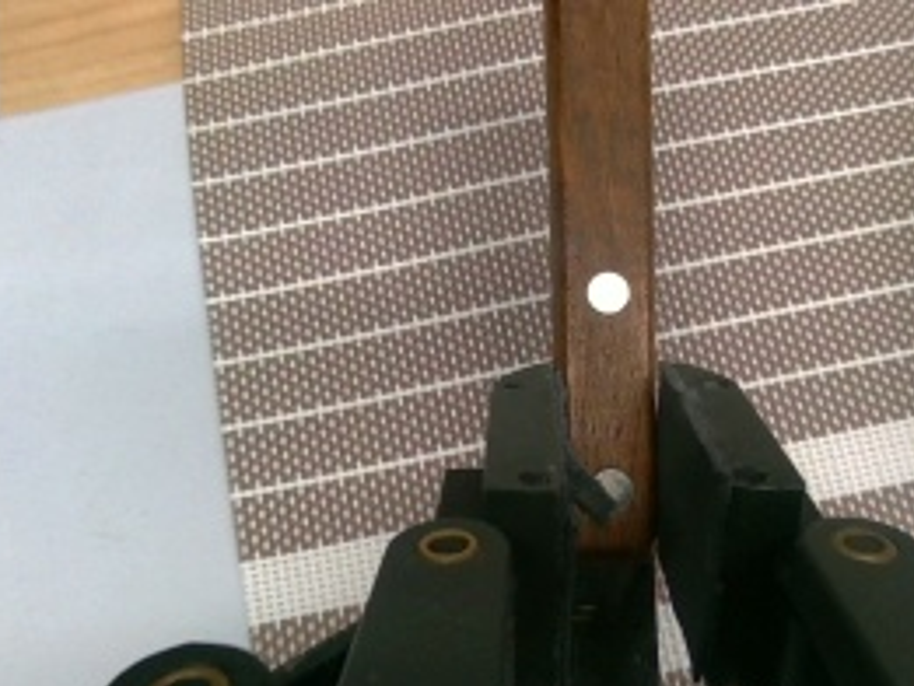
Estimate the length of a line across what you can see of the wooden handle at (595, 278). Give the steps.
True span: about 1.2 cm
Endpoints: (554, 279), (649, 277)
Span in pixels = sqrt((649 - 554)^2 + (279 - 277)^2) = 95 px
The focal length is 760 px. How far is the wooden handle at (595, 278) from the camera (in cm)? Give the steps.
Distance = focal length * true span / span in pixels = 760 * 1.2 / 95 = 9.6 cm
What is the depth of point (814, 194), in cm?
14.8
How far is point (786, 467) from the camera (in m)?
0.08
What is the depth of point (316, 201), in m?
0.15
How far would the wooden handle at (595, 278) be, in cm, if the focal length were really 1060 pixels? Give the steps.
Distance = focal length * true span / span in pixels = 1060 * 1.2 / 95 = 13.4 cm
